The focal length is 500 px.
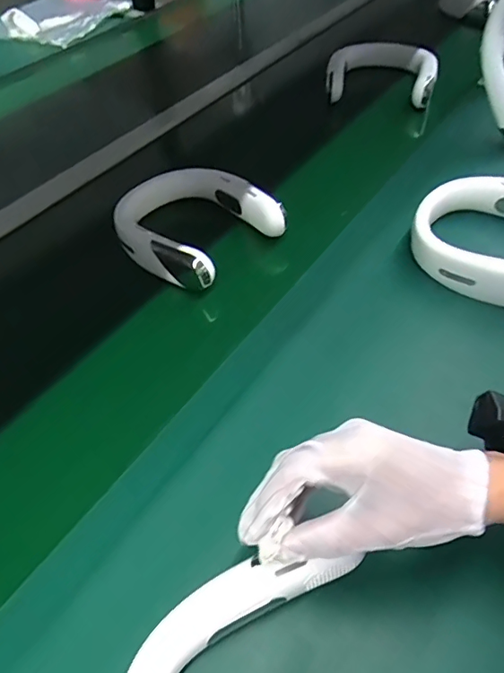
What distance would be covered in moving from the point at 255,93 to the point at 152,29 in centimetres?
72.7

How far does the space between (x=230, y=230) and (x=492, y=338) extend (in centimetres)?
36.1

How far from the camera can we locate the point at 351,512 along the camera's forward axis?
0.301m

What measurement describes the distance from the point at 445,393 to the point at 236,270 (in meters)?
0.327

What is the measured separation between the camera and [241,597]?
0.337 meters

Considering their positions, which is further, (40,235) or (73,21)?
(73,21)

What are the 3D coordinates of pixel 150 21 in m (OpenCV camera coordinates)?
(-0.275, -0.852, 1.345)

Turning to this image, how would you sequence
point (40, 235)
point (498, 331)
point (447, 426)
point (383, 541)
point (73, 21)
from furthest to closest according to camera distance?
point (73, 21) → point (40, 235) → point (447, 426) → point (498, 331) → point (383, 541)

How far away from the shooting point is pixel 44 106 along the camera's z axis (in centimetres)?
123.5

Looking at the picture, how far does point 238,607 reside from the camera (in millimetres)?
336

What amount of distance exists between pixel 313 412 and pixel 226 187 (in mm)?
343

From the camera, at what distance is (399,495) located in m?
0.294

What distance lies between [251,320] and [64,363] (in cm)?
69.4

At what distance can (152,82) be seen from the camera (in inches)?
52.30

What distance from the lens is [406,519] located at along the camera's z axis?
0.965ft

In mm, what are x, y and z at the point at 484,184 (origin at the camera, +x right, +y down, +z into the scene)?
(294, -192, 629)

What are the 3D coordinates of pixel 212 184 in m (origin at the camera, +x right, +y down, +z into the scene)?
(-0.056, -0.213, 0.697)

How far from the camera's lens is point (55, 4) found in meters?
1.401

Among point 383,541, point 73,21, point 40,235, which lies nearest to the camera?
point 383,541

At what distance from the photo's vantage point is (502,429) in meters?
0.353

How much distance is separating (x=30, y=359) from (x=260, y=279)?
0.748 m

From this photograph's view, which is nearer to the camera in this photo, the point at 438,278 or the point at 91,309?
the point at 438,278

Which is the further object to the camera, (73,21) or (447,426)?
(73,21)
